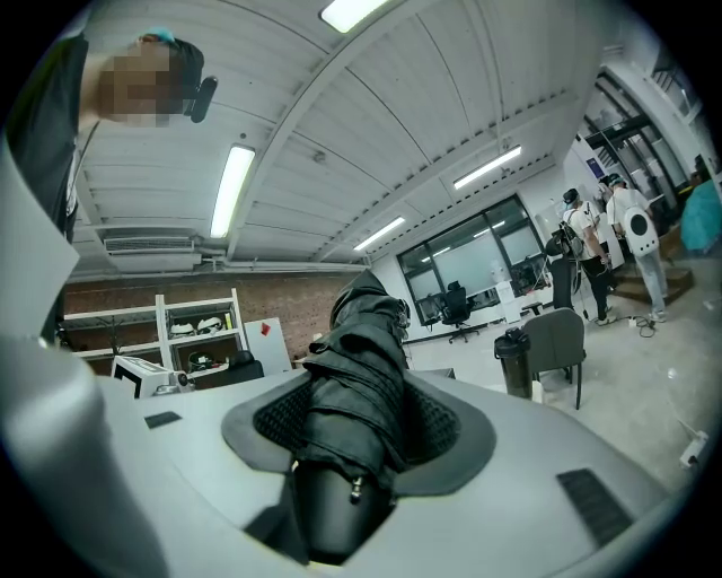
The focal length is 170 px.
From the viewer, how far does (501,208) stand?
10.115ft

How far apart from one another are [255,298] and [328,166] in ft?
8.476

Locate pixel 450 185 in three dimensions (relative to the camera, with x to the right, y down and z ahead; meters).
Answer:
(1.748, -1.957, 2.765)

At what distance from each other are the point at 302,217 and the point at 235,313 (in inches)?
70.87

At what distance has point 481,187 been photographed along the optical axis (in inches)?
118.33

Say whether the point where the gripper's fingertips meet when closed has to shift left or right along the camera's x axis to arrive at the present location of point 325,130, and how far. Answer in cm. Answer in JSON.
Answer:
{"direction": "left", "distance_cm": 33.9}

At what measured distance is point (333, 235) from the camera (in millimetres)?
3496

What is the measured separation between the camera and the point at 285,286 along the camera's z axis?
3486 millimetres

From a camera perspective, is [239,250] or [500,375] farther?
[239,250]

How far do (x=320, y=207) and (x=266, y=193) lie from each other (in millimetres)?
870

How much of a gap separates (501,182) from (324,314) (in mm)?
5125

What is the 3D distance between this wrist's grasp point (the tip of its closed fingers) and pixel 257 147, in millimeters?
2076

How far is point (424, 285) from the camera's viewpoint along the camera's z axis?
4608 millimetres

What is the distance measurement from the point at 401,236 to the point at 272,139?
13.276 ft

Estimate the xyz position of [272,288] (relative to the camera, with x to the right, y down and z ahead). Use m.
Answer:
(-1.790, 0.027, 3.248)

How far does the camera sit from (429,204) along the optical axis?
3.308 metres

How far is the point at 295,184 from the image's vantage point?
1.904m

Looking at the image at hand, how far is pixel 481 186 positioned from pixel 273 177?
4033 millimetres

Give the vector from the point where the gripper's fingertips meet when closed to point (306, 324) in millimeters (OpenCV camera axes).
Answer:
(-1146, 750, 3399)

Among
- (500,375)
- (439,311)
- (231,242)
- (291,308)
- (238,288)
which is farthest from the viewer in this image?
(439,311)

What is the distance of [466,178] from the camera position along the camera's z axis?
202.7 centimetres

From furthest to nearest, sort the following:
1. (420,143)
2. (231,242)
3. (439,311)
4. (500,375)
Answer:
(439,311) > (231,242) > (420,143) > (500,375)

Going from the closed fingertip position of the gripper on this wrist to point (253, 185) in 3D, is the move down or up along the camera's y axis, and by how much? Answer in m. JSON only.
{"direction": "up", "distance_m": 1.117}

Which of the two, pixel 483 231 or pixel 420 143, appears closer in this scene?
pixel 420 143

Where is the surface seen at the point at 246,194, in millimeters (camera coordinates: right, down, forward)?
(-1250, -1019, 1532)

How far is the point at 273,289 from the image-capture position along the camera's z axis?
3.257 metres

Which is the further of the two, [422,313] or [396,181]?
[422,313]
